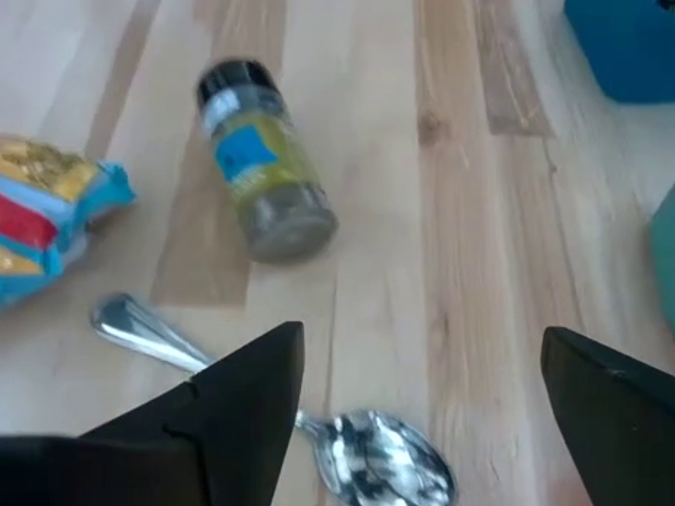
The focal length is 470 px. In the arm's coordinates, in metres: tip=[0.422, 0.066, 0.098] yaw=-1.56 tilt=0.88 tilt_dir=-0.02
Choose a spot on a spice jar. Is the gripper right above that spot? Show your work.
Spice jar: pixel (288, 223)
Going straight down, the gripper lands at: (398, 424)
Error right in the picture ≈ -0.049 m
Error up in the picture ≈ 0.079 m
Picture right, in the arm's axes = (cos(yaw), sin(yaw)) = (cos(-1.56), sin(-1.56)) = (0.011, -1.000)
Picture up, in the arm's axes = (-sin(yaw), cos(yaw)) = (1.000, 0.011)
Move = error right · picture right + error up · picture up = -0.049 · (0.011, -1.000) + 0.079 · (1.000, 0.011) = (0.078, 0.050) m
Goal = tip + move = (0.422, 0.066) + (0.078, 0.050) = (0.500, 0.116) m
Length of the move = √(0.078² + 0.050²) = 0.093 m
Lined up (within 0.02 m)? 0.093 ≥ 0.02, so no
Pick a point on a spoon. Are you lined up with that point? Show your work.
Spoon: pixel (386, 473)
Going straight down, the gripper lands at: (398, 424)
Error right in the picture ≈ -0.005 m
Error up in the picture ≈ -0.019 m
Picture right, in the arm's axes = (cos(yaw), sin(yaw)) = (cos(-1.56), sin(-1.56)) = (0.011, -1.000)
Picture up, in the arm's axes = (-sin(yaw), cos(yaw)) = (1.000, 0.011)
Move = error right · picture right + error up · picture up = -0.005 · (0.011, -1.000) + (-0.019) · (1.000, 0.011) = (-0.019, 0.005) m
Goal = tip + move = (0.422, 0.066) + (-0.019, 0.005) = (0.403, 0.071) m
Length of the move = √((-0.019)² + 0.005²) = 0.01965 m
Lined up (within 0.02 m)? 0.01965 < 0.02, so yes
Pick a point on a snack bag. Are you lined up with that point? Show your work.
Snack bag: pixel (10, 197)
Going straight down, the gripper lands at: (398, 424)
Error right in the picture ≈ -0.166 m
Error up in the picture ≈ 0.084 m
Picture right, in the arm's axes = (cos(yaw), sin(yaw)) = (cos(-1.56), sin(-1.56)) = (0.011, -1.000)
Picture up, in the arm's axes = (-sin(yaw), cos(yaw)) = (1.000, 0.011)
Move = error right · picture right + error up · picture up = -0.166 · (0.011, -1.000) + 0.084 · (1.000, 0.011) = (0.082, 0.167) m
Goal = tip + move = (0.422, 0.066) + (0.082, 0.167) = (0.504, 0.233) m
Length of the move = √(0.082² + 0.167²) = 0.186 m
Lined up (within 0.02 m)? 0.186 ≥ 0.02, so no
